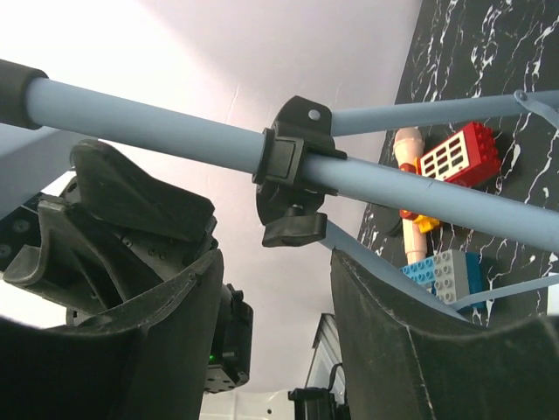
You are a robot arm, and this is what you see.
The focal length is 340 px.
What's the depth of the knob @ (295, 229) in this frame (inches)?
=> 6.1 inches
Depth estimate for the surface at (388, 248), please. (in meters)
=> 0.615 meters
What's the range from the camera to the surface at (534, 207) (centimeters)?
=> 13.1 centimeters
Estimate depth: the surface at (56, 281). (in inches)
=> 7.1 inches
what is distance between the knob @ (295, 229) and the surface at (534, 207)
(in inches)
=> 3.7 inches
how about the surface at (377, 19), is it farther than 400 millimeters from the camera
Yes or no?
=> yes
